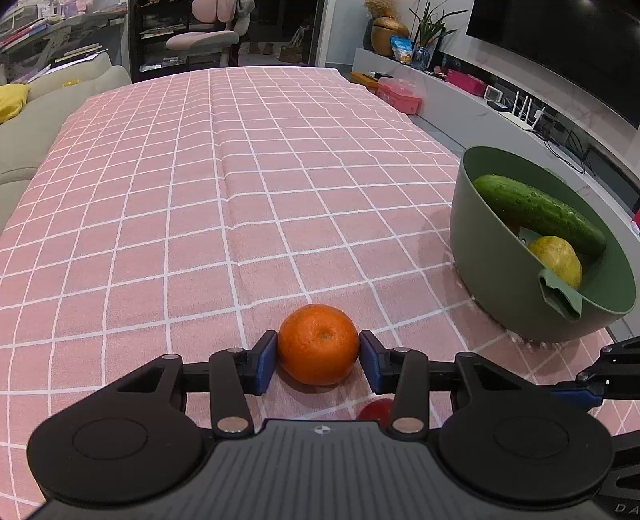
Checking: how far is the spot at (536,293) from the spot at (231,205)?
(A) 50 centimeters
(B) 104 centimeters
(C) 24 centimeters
(C)
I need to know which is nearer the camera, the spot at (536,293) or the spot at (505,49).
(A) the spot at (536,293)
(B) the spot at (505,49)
(A)
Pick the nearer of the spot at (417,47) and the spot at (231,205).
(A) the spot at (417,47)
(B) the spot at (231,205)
(B)
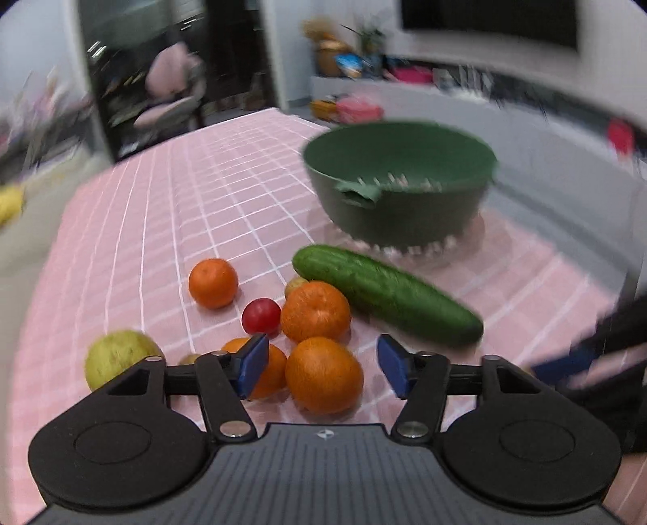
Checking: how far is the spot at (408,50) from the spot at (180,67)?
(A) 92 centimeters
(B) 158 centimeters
(B)
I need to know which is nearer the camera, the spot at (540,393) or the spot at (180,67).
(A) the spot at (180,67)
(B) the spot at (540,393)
(B)
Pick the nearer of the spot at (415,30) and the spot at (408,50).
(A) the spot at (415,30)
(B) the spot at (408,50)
(A)
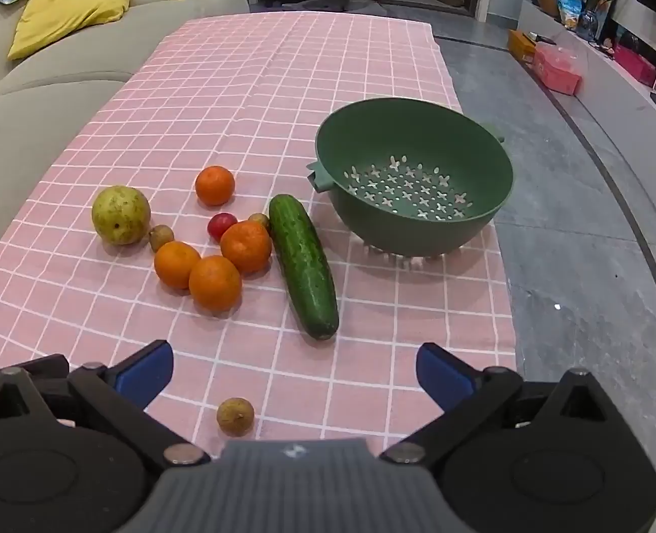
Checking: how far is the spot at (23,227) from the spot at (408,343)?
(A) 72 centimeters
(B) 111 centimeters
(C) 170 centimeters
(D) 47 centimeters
(D)
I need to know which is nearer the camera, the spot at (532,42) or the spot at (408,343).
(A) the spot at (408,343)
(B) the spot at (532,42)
(A)
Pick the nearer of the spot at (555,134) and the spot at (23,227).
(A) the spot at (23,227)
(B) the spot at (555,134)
(A)
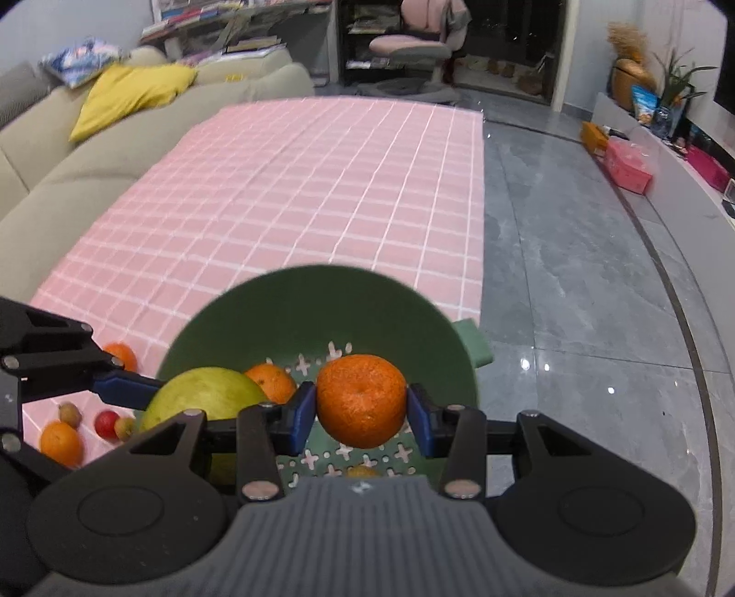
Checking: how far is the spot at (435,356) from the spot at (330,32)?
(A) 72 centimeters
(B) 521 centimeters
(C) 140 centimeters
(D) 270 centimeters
(D)
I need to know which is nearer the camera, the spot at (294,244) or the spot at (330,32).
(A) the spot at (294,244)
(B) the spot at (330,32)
(A)
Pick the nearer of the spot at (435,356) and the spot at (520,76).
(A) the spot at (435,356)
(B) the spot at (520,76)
(A)
